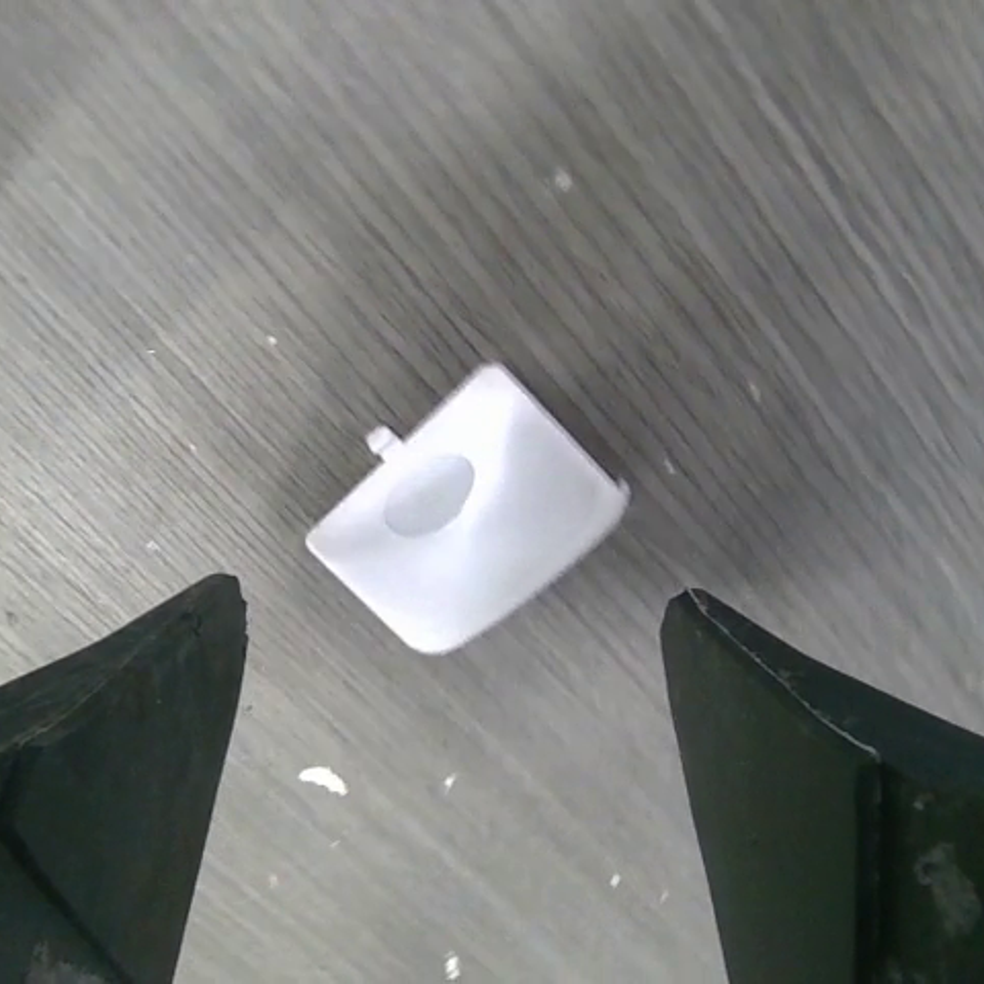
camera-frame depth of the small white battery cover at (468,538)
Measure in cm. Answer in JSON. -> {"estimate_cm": 16}
